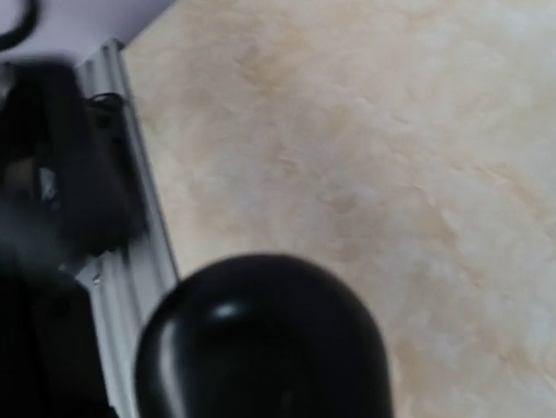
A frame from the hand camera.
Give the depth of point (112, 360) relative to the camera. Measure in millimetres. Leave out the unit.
428
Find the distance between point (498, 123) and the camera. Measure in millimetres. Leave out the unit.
332
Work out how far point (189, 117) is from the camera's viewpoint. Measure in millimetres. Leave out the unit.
511
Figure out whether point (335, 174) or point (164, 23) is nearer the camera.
point (335, 174)
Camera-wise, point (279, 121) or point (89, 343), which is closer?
point (89, 343)
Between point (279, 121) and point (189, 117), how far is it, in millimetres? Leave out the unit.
111
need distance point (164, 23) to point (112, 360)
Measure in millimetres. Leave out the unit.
388
